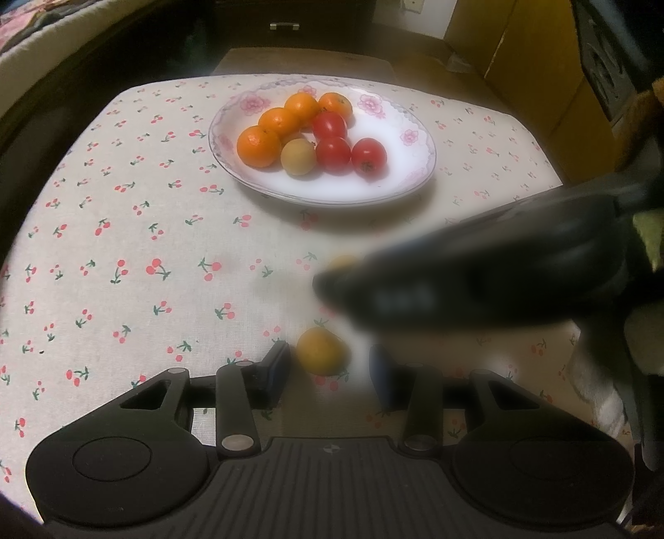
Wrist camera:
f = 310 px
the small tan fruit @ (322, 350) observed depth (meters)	0.152
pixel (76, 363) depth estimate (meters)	0.141
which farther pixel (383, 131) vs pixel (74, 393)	pixel (383, 131)
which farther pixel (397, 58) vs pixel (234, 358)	pixel (397, 58)
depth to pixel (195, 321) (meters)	0.173
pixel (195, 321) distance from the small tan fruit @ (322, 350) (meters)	0.081
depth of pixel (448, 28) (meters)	1.006
